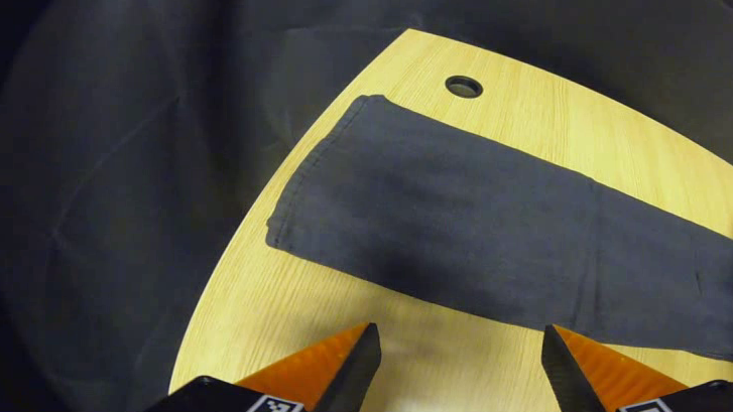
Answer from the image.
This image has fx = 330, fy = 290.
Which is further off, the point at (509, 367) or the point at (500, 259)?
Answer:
The point at (500, 259)
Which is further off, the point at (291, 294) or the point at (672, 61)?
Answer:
The point at (672, 61)
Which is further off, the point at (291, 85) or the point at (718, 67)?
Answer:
The point at (291, 85)
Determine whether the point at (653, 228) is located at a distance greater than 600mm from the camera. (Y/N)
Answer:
N
